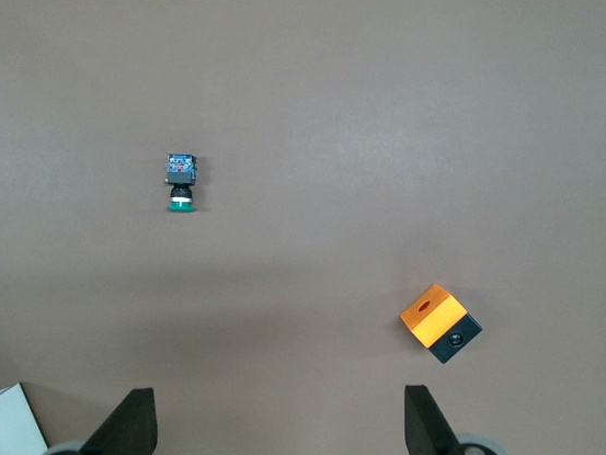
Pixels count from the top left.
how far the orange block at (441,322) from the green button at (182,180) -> Approximately 40.2 centimeters.
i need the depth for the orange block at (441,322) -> It's 55.4 centimeters away.
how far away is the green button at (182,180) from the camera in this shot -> Approximately 59.5 centimeters.
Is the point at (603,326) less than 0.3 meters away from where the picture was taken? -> no
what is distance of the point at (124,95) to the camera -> It's about 61.8 centimeters away.
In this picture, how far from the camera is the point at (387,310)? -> Around 63.4 centimeters.
